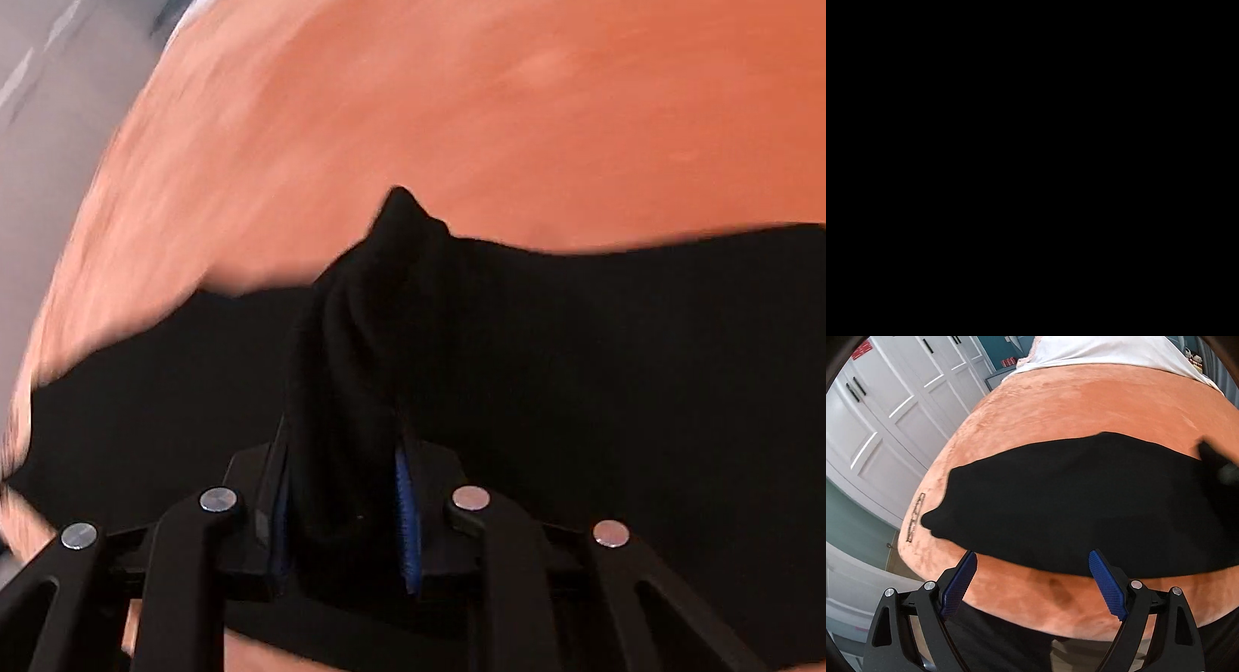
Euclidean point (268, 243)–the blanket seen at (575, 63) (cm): 27
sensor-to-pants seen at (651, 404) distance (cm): 16
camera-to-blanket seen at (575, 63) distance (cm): 27
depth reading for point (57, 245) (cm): 108
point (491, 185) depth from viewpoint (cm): 27
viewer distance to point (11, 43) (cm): 85
